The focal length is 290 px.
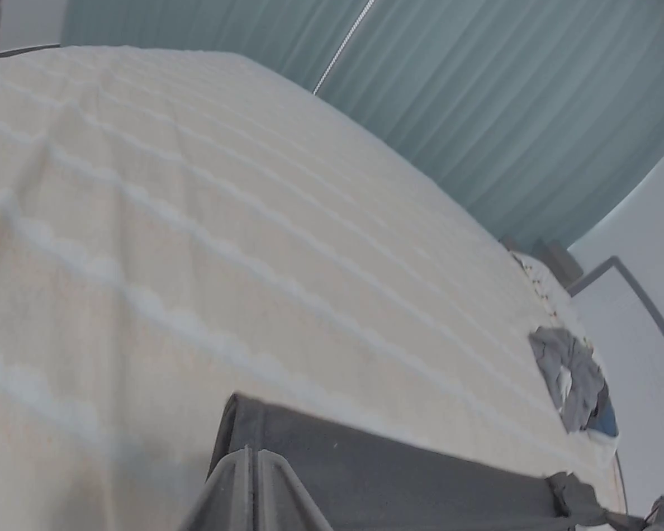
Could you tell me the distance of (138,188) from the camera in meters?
0.20

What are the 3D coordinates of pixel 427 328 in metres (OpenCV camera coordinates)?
(0.110, 0.068, 0.328)

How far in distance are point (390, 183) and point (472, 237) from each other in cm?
39.6

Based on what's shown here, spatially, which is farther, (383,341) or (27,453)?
(383,341)

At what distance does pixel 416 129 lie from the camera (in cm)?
141.6

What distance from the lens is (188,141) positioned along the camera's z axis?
290 mm

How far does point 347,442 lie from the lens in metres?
0.15

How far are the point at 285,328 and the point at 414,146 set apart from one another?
4.892 ft

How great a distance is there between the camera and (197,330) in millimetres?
151

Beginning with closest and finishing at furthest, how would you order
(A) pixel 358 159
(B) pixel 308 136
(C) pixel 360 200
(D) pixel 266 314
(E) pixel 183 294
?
(E) pixel 183 294, (D) pixel 266 314, (C) pixel 360 200, (B) pixel 308 136, (A) pixel 358 159

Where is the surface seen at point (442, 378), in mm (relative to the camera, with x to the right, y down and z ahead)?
(118, 110, 285)

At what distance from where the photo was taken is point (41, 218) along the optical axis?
0.405 feet

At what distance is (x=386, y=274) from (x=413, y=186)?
0.57 m

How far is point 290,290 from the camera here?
226mm

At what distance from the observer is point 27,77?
201 millimetres

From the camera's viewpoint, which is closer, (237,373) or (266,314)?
(237,373)

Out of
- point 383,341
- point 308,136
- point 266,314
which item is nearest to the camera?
point 266,314

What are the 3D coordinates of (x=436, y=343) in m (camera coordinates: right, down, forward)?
(0.119, 0.083, 0.319)

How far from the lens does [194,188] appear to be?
23.6 cm

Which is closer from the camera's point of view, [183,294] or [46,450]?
[46,450]

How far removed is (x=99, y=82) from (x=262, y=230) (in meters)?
0.33

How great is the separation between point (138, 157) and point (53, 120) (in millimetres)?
104

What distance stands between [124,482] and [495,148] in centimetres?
178.2
